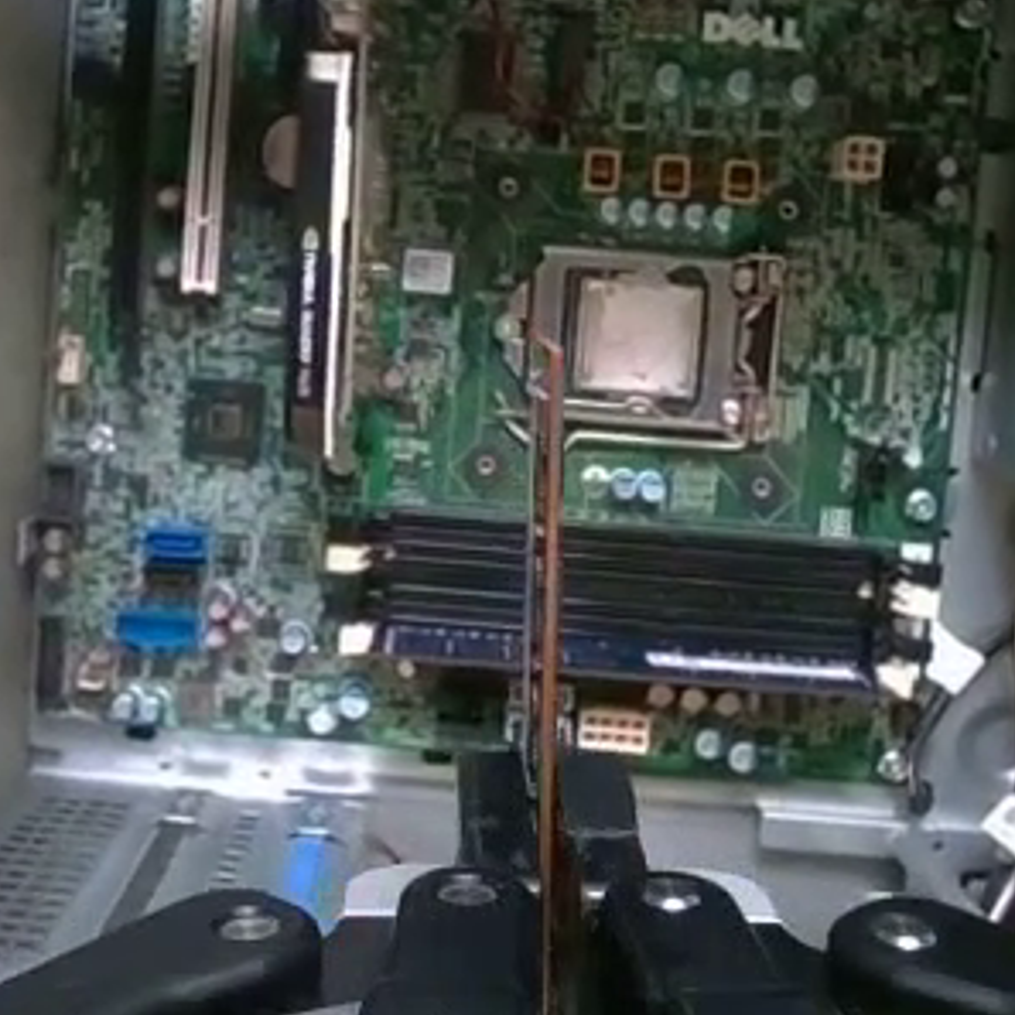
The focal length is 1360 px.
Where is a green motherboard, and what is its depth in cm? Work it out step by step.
Location: (695, 152)
Edge pixels: (59, 269), (954, 346)
Span in pixels = sqrt((954 - 59)**2 + (346 - 269)**2) = 898 px
Actual span ~ 24.3 cm
Depth = focal length * actual span / span in pixels = 1360 * 24.3 / 898 = 36.8 cm
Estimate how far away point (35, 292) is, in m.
0.358
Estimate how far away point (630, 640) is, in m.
0.356
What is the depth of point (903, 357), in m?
0.363
